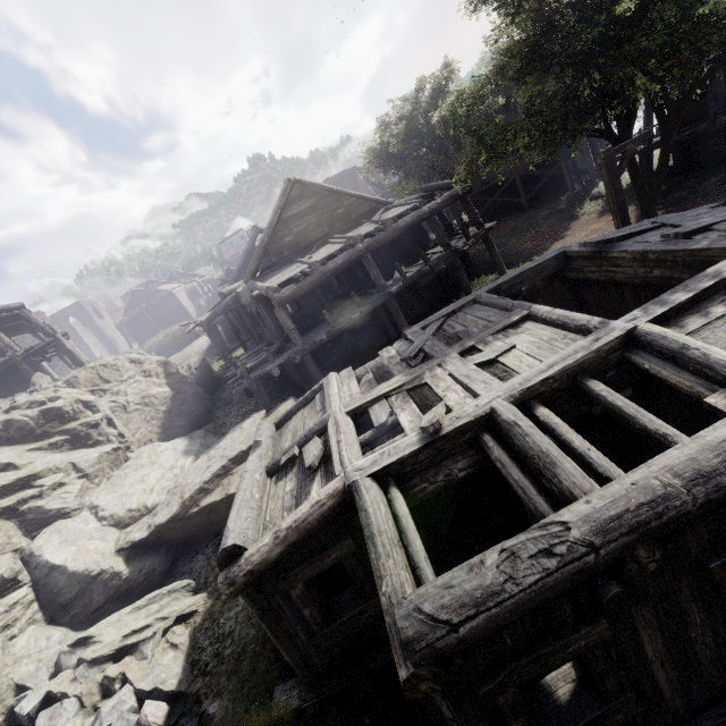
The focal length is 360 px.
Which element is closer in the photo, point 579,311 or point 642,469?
point 642,469

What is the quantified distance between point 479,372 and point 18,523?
1369 centimetres

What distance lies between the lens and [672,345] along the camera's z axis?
4.59 m

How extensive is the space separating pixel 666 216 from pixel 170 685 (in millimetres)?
15261

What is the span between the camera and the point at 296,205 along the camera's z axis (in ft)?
55.0

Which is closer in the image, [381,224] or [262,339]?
[381,224]

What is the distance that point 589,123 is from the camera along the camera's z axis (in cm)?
1364

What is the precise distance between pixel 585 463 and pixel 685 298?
115 inches

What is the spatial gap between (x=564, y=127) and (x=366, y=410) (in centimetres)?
1423

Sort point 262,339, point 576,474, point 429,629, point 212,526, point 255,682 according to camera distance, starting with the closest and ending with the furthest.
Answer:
point 429,629
point 576,474
point 255,682
point 212,526
point 262,339

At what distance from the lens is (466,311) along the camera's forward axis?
9.09 meters

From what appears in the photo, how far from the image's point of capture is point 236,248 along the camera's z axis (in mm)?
60438

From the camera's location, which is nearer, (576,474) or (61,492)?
(576,474)

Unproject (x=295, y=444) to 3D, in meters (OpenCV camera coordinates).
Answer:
(-1.38, 1.66, 7.42)

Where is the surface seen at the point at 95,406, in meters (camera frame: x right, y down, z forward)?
(-10.81, 1.77, 14.69)

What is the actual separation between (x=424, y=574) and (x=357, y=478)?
1.55m

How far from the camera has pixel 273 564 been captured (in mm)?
5332

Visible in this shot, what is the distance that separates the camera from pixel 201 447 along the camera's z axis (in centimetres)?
1470

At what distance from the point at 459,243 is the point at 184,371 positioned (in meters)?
19.9

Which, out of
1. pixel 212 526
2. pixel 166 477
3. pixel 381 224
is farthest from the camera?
pixel 381 224

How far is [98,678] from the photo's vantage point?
7520 millimetres

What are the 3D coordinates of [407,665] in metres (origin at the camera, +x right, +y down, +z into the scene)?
(0.39, 2.65, 3.19)

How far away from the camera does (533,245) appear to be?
21.4 metres
